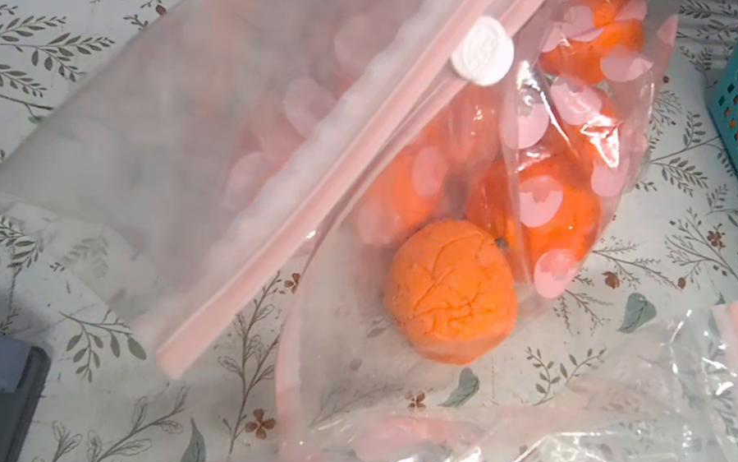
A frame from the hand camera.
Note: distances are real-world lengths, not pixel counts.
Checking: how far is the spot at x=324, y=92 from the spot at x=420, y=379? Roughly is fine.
It's about 19 centimetres.
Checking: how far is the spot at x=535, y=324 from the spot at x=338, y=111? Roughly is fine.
It's about 23 centimetres.
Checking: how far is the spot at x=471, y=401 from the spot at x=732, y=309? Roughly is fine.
It's about 18 centimetres.
